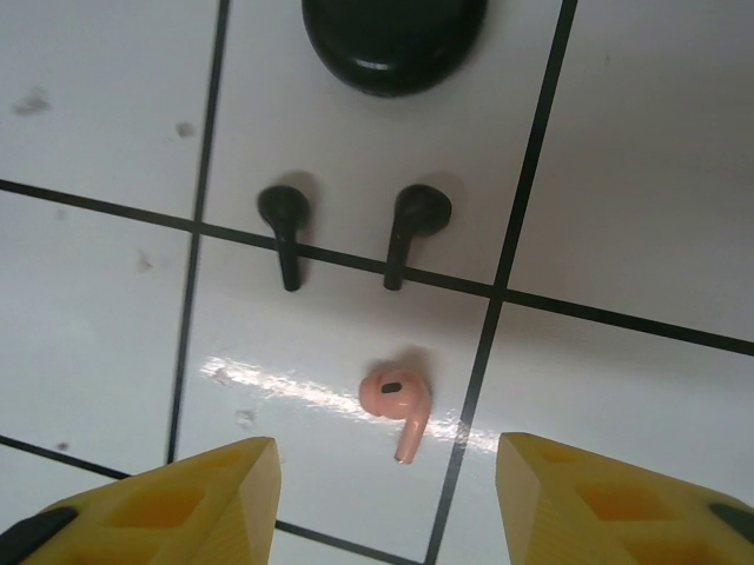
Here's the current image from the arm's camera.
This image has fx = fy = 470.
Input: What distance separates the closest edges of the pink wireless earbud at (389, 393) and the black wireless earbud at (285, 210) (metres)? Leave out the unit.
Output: 0.035
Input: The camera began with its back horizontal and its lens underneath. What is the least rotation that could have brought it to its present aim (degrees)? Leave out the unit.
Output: 13
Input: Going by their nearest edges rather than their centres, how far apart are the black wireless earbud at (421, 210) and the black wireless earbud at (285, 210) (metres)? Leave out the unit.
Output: 0.026
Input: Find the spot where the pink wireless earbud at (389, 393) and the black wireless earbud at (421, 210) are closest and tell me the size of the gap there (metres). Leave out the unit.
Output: 0.024
